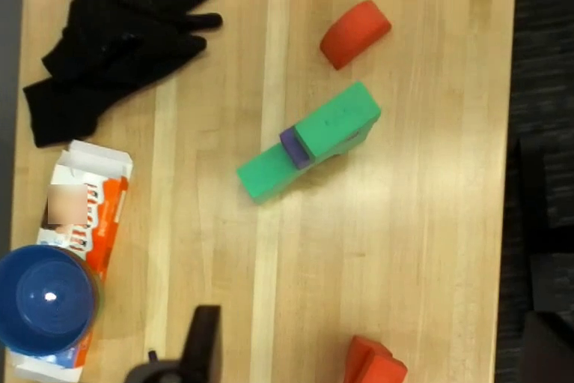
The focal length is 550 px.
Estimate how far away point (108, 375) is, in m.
0.686
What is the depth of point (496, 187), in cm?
64.3
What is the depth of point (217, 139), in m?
0.672
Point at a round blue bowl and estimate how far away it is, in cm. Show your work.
Pixel: (42, 285)
Edges: (40, 245), (40, 355)
Size in the image = 355 - 245 = 110 px
Real size: about 12.0 cm
Distance from the camera = focal length * real size / size in the image = 550 * 12.0 / 110 = 60.0 cm
